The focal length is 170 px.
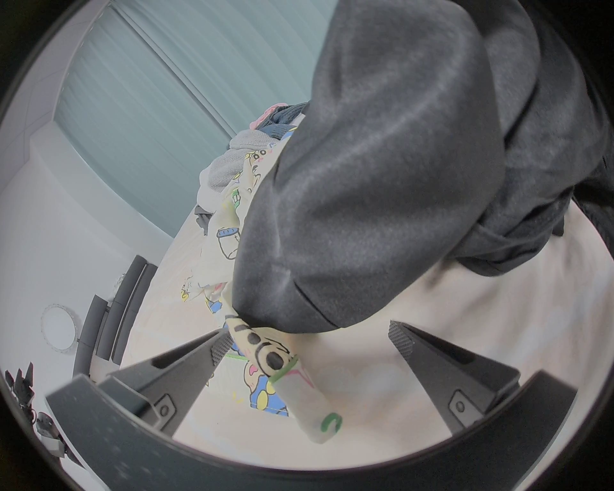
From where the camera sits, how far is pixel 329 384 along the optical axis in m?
0.073

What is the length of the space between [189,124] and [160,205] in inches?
42.01

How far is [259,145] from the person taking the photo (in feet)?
0.869

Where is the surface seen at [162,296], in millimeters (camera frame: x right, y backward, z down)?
(-354, -315, 124)

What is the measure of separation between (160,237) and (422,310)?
2552 mm

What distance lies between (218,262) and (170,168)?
6.003 ft

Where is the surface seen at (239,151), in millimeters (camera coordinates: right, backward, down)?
(-134, -286, -187)

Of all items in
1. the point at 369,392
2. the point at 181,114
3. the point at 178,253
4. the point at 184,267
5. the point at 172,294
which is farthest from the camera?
the point at 181,114

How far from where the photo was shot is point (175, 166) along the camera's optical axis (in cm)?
122.0

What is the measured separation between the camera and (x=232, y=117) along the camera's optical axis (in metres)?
0.981

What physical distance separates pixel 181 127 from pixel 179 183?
1.927 ft

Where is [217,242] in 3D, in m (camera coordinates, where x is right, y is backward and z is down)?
(-0.076, -0.131, -0.003)

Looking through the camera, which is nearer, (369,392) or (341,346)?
(369,392)

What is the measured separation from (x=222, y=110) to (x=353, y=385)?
4.979 ft

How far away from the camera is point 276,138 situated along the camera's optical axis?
0.908ft

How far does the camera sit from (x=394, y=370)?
0.063m

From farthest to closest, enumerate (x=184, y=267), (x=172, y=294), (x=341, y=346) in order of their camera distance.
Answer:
1. (x=184, y=267)
2. (x=172, y=294)
3. (x=341, y=346)

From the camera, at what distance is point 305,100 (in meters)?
0.948

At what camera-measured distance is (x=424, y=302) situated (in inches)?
2.90

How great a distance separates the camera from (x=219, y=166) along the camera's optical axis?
288 mm

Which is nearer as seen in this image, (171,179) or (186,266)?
(186,266)

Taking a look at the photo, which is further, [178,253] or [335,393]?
[178,253]
